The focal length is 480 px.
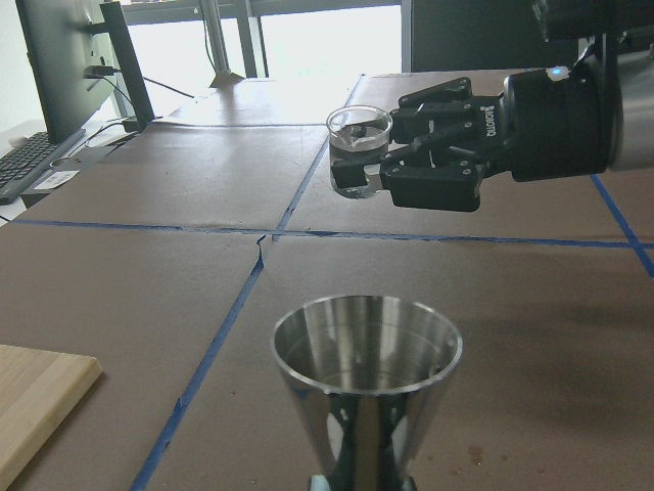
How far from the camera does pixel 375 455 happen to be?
16.1cm

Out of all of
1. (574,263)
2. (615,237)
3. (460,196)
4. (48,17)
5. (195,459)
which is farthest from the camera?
(48,17)

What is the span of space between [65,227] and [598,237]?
66.2cm

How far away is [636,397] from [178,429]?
337 millimetres

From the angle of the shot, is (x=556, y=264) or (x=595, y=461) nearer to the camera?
(x=595, y=461)

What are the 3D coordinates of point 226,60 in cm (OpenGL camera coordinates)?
(-27.3, 50.6, -128.3)

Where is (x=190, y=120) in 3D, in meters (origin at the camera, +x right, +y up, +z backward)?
(-0.292, 0.274, -1.015)

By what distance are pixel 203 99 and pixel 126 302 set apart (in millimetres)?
782

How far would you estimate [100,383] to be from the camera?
1.305ft

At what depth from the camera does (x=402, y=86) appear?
1120 mm

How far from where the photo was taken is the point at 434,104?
35.5cm

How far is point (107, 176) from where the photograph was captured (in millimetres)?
785

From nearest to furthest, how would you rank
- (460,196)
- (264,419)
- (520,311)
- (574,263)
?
(460,196)
(264,419)
(520,311)
(574,263)

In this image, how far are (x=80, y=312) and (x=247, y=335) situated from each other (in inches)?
7.28

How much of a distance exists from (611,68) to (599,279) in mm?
252

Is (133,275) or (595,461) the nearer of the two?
(595,461)

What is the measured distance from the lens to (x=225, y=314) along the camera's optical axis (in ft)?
1.517

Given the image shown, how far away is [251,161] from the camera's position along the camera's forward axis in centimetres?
79.5

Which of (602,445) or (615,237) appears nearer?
(602,445)

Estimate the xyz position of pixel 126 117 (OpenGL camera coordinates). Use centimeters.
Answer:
(-53.5, 34.8, -126.2)

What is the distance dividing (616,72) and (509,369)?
0.736 feet

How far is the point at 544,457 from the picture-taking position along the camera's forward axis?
311mm

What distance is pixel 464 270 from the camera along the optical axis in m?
0.493
